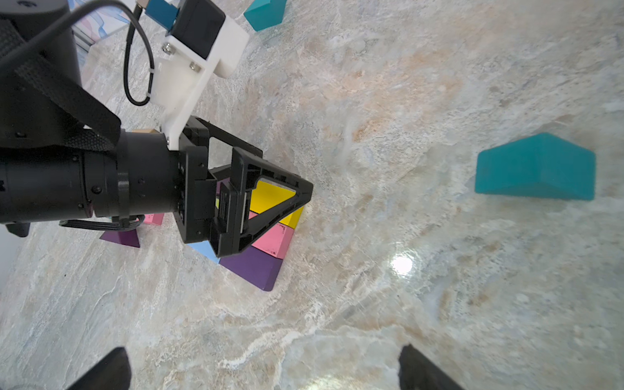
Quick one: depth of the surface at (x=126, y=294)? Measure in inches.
12.9 in.

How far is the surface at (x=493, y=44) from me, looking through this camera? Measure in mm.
249 mm.

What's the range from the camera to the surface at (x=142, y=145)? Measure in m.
0.169 m.

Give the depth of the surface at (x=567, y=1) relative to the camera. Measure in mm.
238 mm.

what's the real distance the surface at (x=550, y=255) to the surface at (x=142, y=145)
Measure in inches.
10.6 in.

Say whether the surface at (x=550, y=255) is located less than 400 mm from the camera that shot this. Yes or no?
Yes.

